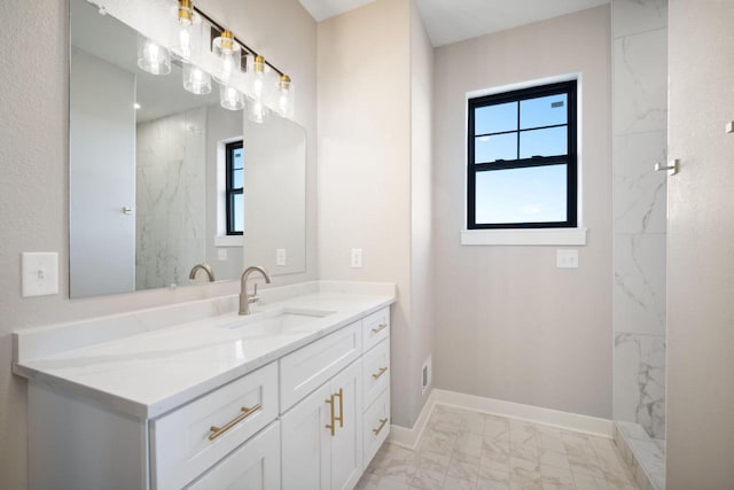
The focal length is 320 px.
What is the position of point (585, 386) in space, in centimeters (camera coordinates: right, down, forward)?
(142, 92, 205)

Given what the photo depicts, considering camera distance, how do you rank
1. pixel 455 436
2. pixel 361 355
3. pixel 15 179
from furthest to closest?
pixel 455 436 → pixel 361 355 → pixel 15 179

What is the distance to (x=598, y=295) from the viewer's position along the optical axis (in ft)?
6.62

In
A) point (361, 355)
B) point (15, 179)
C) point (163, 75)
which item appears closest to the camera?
point (15, 179)

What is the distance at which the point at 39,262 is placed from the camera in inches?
34.2

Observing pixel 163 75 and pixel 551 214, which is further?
pixel 551 214

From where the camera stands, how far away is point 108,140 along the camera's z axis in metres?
1.03

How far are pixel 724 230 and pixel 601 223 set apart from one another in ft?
3.98

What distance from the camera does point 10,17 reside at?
0.82 meters

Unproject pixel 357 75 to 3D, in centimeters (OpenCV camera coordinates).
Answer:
(-6, -109, 202)

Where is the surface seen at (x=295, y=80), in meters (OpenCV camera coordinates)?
(-0.44, -1.01, 1.94)

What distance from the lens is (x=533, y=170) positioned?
2289 millimetres

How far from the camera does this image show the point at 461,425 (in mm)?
2107

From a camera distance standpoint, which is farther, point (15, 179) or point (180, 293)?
point (180, 293)

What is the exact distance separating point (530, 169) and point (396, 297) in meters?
1.39

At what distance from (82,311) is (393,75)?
1864mm

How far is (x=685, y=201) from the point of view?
1079mm

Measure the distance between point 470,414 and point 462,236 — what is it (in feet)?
4.16

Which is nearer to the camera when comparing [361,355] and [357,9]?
[361,355]

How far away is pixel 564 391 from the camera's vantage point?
82.5 inches

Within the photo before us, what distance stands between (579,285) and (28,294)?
102 inches

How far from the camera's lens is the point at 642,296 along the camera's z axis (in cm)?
186

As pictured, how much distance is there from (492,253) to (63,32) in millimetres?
2358
